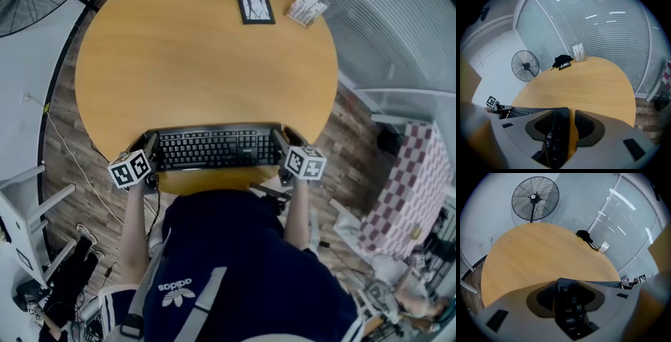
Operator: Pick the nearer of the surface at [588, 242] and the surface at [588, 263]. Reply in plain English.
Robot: When the surface at [588, 242] and the surface at [588, 263] are compared by distance to the camera, the closer is the surface at [588, 263].
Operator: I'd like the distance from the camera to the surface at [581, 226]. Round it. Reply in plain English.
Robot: From the viewpoint of this photo, the surface at [581, 226] is 0.74 m away.
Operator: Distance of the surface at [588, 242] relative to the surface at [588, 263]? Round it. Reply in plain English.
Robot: The estimated distance from the surface at [588, 242] to the surface at [588, 263] is 0.39 m.
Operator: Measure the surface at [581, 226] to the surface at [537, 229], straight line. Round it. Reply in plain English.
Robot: As the crow flies, the surface at [581, 226] to the surface at [537, 229] is 0.73 m.
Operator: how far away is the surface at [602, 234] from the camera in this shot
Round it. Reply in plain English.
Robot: From the lens, the surface at [602, 234] is about 0.66 m away.
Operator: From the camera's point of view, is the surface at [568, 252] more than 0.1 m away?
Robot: Yes
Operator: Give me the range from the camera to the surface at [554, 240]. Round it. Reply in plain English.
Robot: The distance from the camera to the surface at [554, 240] is 0.26 m.
